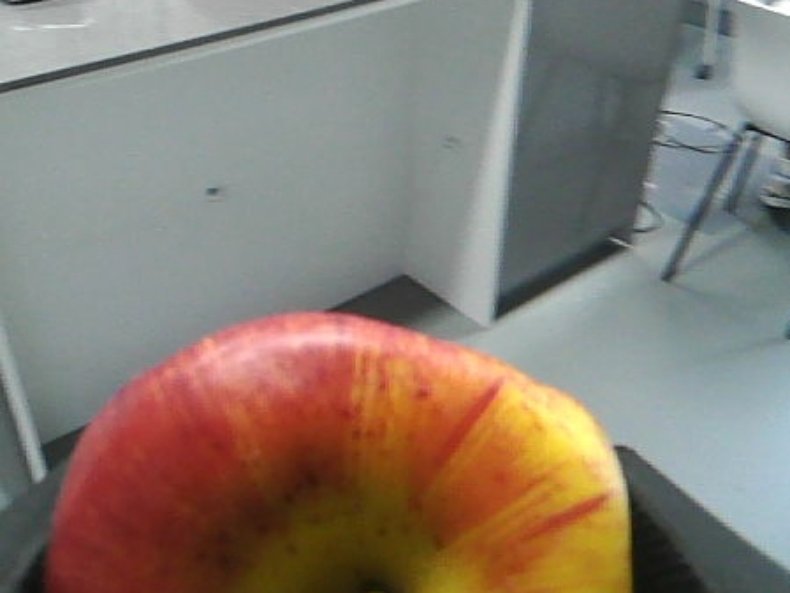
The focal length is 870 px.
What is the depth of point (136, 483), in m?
0.092
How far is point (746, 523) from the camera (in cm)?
170.6
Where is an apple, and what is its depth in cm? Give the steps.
Pixel: (336, 527)
Opposite edges: (53, 525), (629, 525)
Apparent size = 629 - 53 = 576 px
Real size ~ 6.2 cm
Distance from the camera = focal length * real size / apparent size = 870 * 6.2 / 576 = 9.4 cm
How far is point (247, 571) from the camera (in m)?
0.093
